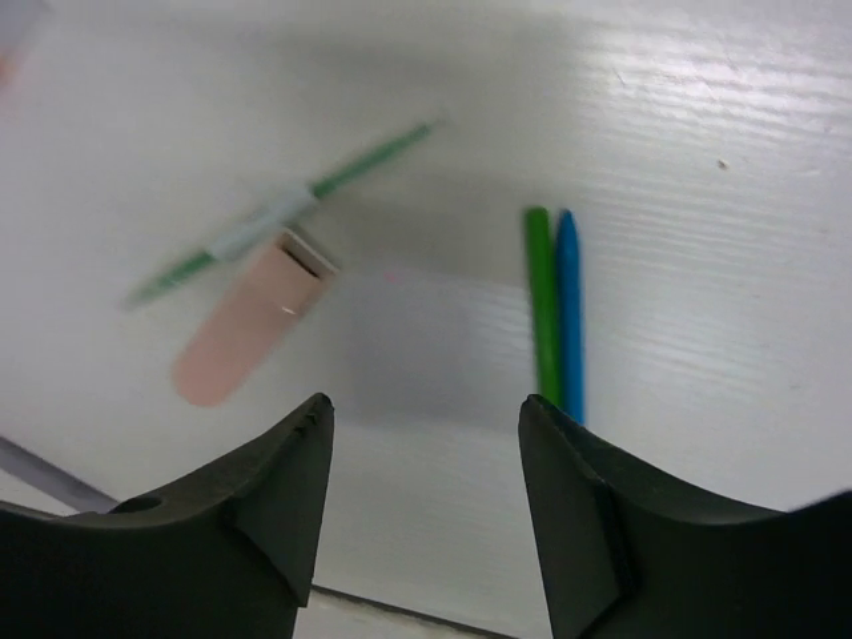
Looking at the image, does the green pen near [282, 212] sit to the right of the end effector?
no

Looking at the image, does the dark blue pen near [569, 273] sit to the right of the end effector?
yes

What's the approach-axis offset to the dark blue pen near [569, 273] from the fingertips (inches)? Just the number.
1.9

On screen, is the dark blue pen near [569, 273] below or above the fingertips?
above

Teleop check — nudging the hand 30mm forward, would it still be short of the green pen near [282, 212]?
yes

